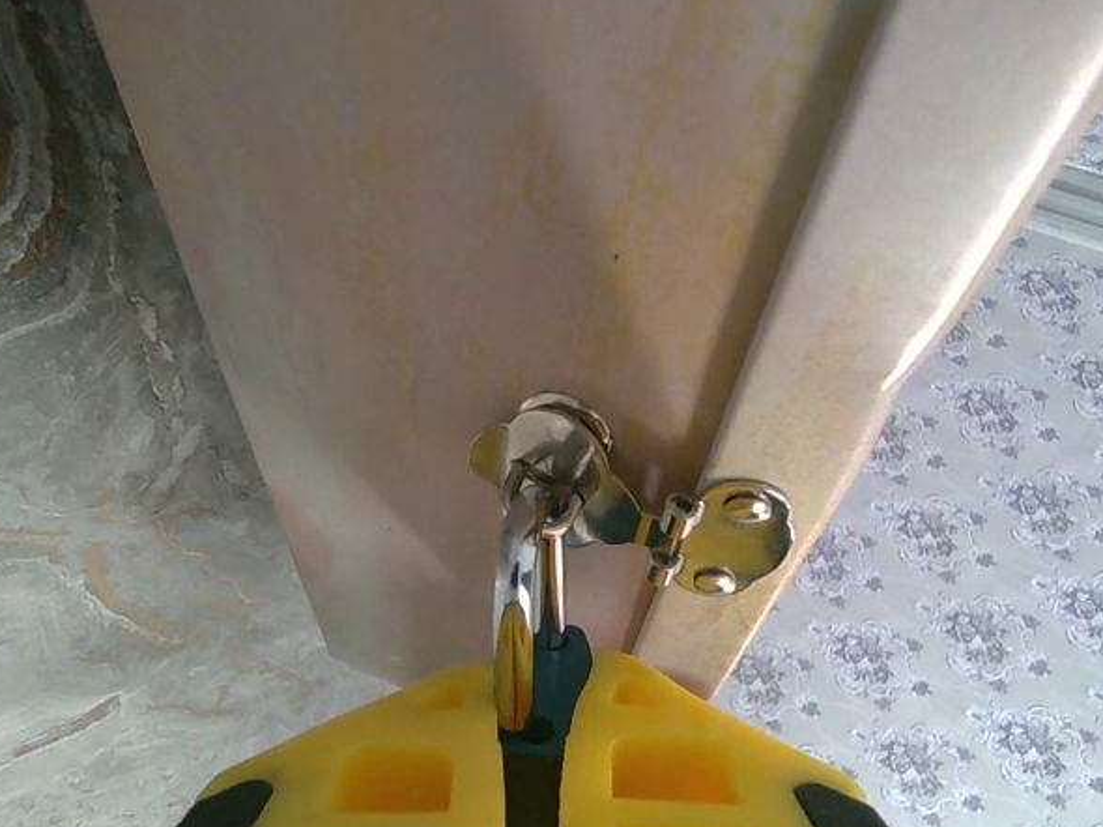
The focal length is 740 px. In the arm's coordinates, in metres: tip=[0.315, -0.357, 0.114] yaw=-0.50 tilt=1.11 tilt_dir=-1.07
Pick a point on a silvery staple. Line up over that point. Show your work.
Silvery staple: at (548, 444)
Spot straight below the gripper: (40, 403)
Error right in the image ≈ 0.018 m
Error up in the image ≈ 0.029 m (measured in the arm's xy plane; from this camera angle, the point appears below the landing spot)
Image right, in the arm's axes = (cos(yaw), sin(yaw)) = (cos(-0.50), sin(-0.50)) = (0.878, -0.479)
Image up, in the arm's axes = (-sin(yaw), cos(yaw)) = (0.479, 0.878)
Move = error right * image right + error up * image up = 0.018 * (0.878, -0.479) + 0.029 * (0.479, 0.878) = (0.030, 0.017) m
Target = tip + move = (0.315, -0.357) + (0.030, 0.017) = (0.345, -0.340) m
Distance to move = sqrt(0.030^2 + 0.017^2) = 0.034 m
Already lined up (within 0.02 m)? 0.034 >= 0.02, so no
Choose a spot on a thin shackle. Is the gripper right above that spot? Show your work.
Thin shackle: at (516, 560)
Spot straight below the gripper: (40, 403)
Error right in the image ≈ 0.007 m
Error up in the image ≈ 0.022 m (measured in the arm's xy plane; from this camera angle, the point appears below the landing spot)
Image right, in the arm's axes = (cos(yaw), sin(yaw)) = (cos(-0.50), sin(-0.50)) = (0.878, -0.479)
Image up, in the arm's axes = (-sin(yaw), cos(yaw)) = (0.479, 0.878)
Move = error right * image right + error up * image up = 0.007 * (0.878, -0.479) + 0.022 * (0.479, 0.878) = (0.017, 0.016) m
Target = tip + move = (0.315, -0.357) + (0.017, 0.016) = (0.332, -0.341) m
Distance to move = sqrt(0.017^2 + 0.016^2) = 0.023 m
Lined up (within 0.02 m)? 0.023 >= 0.02, so no
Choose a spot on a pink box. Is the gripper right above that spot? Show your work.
Pink box: at (417, 223)
Spot straight below the gripper: (40, 403)
Error right in the image ≈ 0.022 m
Error up in the image ≈ 0.050 m
Image right, in the arm's axes = (cos(yaw), sin(yaw)) = (cos(-0.50), sin(-0.50)) = (0.878, -0.479)
Image up, in the arm's axes = (-sin(yaw), cos(yaw)) = (0.479, 0.878)
Move = error right * image right + error up * image up = 0.022 * (0.878, -0.479) + 0.050 * (0.479, 0.878) = (0.043, 0.033) m
Target = tip + move = (0.315, -0.357) + (0.043, 0.033) = (0.358, -0.324) m
Distance to move = sqrt(0.043^2 + 0.033^2) = 0.054 m
Lined up (within 0.02 m)? 0.054 >= 0.02, so no
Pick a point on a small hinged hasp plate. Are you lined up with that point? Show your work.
Small hinged hasp plate: at (733, 532)
Spot straight below the gripper: (40, 403)
Error right in the image ≈ 0.021 m
Error up in the image ≈ 0.025 m (measured in the arm's xy plane; from this camera angle, the point appears below the landing spot)
Image right, in the arm's axes = (cos(yaw), sin(yaw)) = (cos(-0.50), sin(-0.50)) = (0.878, -0.479)
Image up, in the arm's axes = (-sin(yaw), cos(yaw)) = (0.479, 0.878)
Move = error right * image right + error up * image up = 0.021 * (0.878, -0.479) + 0.025 * (0.479, 0.878) = (0.030, 0.012) m
Target = tip + move = (0.315, -0.357) + (0.030, 0.012) = (0.345, -0.345) m
Distance to move = sqrt(0.030^2 + 0.012^2) = 0.032 m
Lined up (within 0.02 m)? 0.032 >= 0.02, so no
